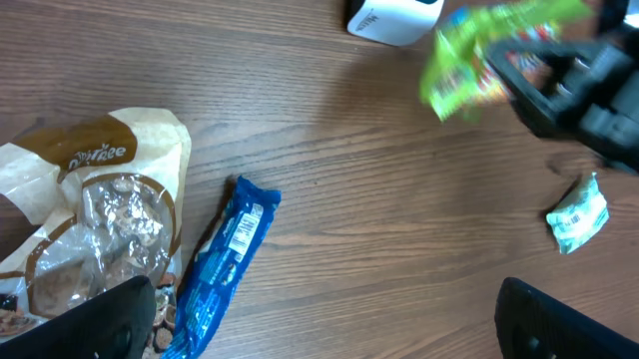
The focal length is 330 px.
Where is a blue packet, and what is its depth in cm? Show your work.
Location: (227, 252)
Opposite edges: (195, 261), (238, 283)
Size in the image = √((238 - 195)² + (283 - 261)²) = 48 px
True size ≈ 4.4 cm
Distance from the camera = focal length · true size / size in the image = 330 · 4.4 / 48 = 30.3 cm
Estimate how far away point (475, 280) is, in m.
0.47
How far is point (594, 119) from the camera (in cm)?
22.1
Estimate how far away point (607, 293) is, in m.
0.60
